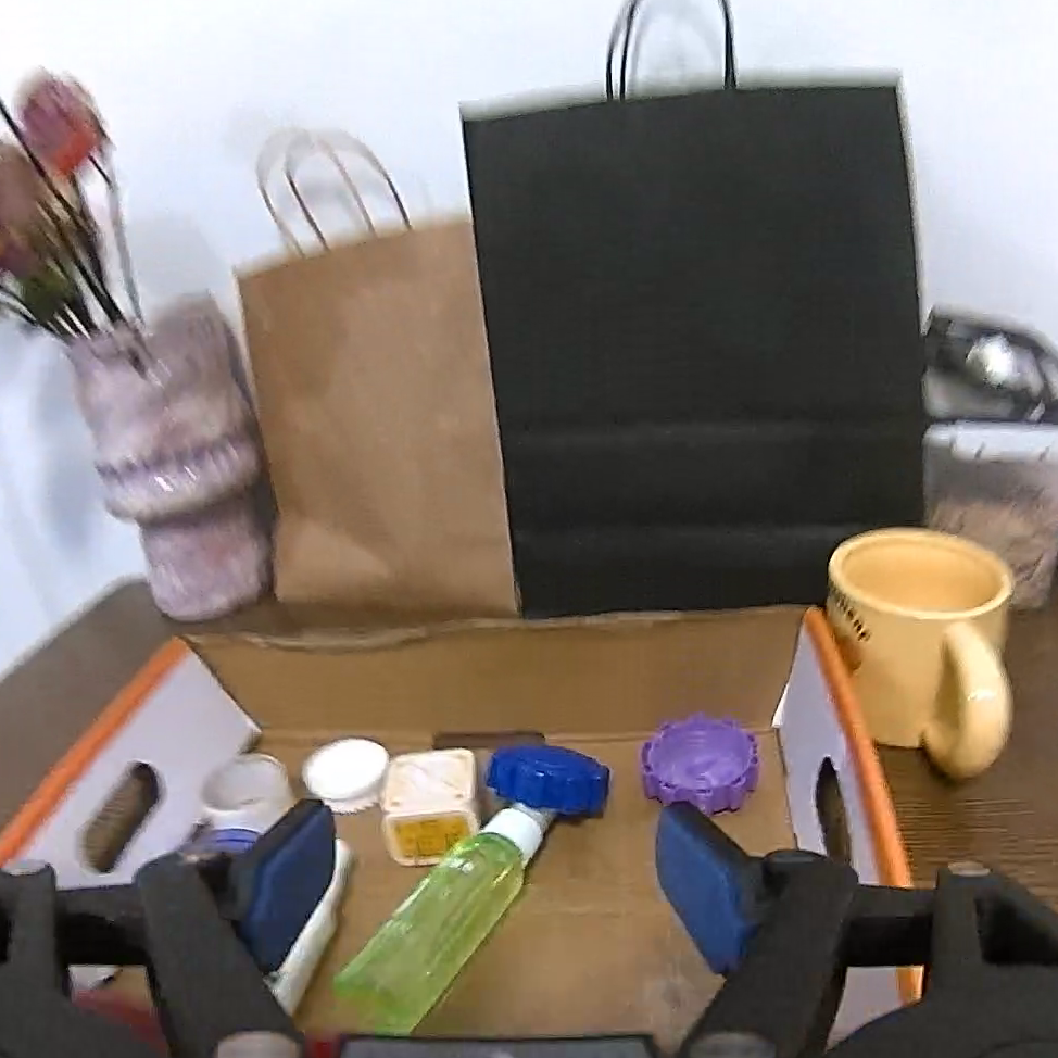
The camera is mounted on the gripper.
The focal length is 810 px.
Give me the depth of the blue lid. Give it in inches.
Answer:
Approx. 13.3 inches.
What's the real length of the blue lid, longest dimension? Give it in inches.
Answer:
Approx. 2.1 inches.
